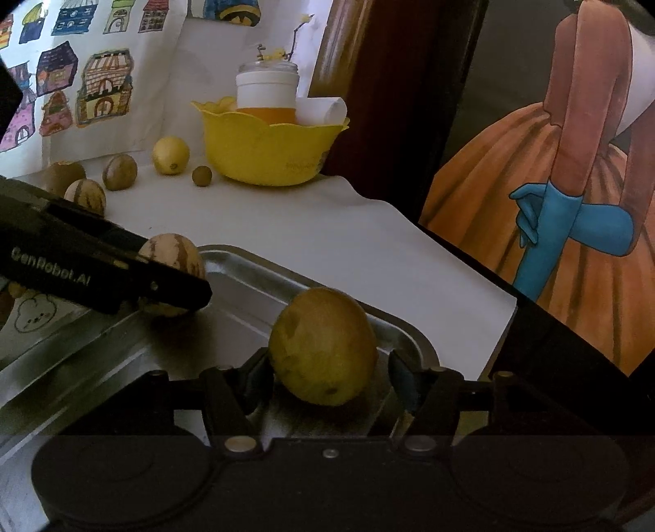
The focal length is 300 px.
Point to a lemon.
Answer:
(170,155)

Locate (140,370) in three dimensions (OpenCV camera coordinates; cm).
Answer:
(-10.9, 5.0, 14.4)

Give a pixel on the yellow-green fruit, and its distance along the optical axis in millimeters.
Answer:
[323,345], 114 millimeters

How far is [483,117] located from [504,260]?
0.926 ft

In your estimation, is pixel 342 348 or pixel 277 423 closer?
pixel 342 348

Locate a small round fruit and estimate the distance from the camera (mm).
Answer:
[202, 175], 349 mm

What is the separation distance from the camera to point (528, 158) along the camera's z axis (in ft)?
1.419

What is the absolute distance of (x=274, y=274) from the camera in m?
0.222

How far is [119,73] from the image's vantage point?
0.255 meters

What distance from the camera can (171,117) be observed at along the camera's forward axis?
360 mm

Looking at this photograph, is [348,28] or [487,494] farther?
[348,28]

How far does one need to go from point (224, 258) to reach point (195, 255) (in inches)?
2.69

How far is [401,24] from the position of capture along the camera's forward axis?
1.245ft

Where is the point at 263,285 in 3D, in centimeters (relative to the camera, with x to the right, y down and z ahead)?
(-5.0, 0.2, 22.2)

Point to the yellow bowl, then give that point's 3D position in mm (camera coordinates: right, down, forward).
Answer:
(266, 152), at (-75, -152, 326)

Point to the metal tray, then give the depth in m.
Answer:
(262,282), 0.223 m

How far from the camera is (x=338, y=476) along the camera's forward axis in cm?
4.7

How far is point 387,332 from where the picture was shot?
19.0cm

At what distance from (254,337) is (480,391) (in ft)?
0.457

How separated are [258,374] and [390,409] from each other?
79 mm

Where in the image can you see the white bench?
(328, 228)

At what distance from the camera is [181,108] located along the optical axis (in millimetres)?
364

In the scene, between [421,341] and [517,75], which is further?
[517,75]
